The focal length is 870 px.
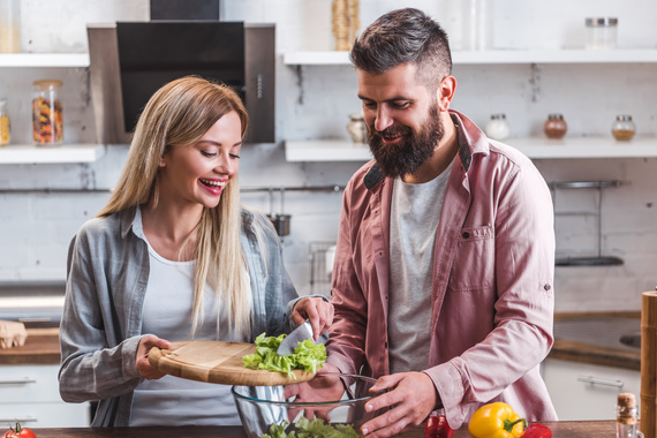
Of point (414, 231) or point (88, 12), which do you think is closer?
point (414, 231)

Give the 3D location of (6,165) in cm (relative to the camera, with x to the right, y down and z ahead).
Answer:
(-135, -22, 364)

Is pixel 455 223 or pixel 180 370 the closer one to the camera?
pixel 180 370

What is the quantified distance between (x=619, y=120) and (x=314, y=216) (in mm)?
1303

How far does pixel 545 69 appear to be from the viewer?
12.0 feet

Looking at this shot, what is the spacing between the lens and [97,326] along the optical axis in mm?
1968

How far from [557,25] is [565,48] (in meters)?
0.10

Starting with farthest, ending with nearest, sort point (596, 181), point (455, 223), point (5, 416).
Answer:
point (596, 181) → point (5, 416) → point (455, 223)

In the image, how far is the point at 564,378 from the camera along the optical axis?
3.14m

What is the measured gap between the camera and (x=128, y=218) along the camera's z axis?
203 cm

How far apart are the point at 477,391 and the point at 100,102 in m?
2.27

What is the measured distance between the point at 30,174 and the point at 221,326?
2.01 metres

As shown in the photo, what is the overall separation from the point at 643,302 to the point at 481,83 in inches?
95.6

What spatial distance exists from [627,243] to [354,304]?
2070mm

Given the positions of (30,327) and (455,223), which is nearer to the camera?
(455,223)

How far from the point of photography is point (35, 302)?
337 cm

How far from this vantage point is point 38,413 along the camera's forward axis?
10.3ft

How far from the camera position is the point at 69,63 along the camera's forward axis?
3.27 metres

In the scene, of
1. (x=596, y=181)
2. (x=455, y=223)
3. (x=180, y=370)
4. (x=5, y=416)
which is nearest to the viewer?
(x=180, y=370)

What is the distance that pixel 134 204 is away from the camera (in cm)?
205

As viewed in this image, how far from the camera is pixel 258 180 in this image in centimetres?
369

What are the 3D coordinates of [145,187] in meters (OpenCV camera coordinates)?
(-0.43, -0.07, 2.04)

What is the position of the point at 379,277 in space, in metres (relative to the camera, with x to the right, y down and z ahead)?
(0.12, 0.13, 1.96)
